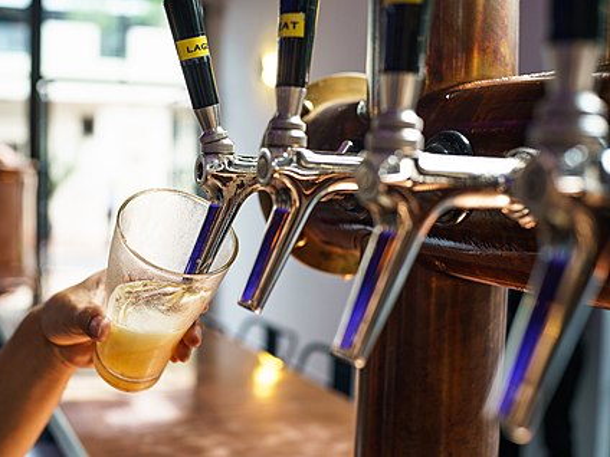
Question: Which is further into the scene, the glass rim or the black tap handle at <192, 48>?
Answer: glass rim

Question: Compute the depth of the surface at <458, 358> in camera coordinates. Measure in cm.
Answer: 113.2

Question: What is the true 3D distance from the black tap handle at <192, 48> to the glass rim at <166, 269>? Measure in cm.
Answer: 27.0

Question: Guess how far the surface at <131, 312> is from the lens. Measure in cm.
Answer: 129.5

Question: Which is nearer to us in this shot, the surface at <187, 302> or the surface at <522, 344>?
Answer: surface at <522, 344>

